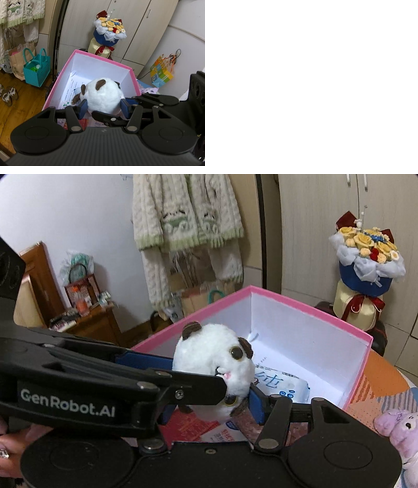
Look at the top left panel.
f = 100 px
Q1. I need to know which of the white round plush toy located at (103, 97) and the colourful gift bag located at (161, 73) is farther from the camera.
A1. the colourful gift bag

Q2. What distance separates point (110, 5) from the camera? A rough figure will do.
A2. about 67 cm

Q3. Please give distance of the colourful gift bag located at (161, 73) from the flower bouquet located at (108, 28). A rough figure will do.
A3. about 58 cm

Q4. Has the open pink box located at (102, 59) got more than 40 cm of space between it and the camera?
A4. no

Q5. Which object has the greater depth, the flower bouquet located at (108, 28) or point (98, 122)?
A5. the flower bouquet located at (108, 28)

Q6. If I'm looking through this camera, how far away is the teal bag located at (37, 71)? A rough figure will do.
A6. about 67 cm

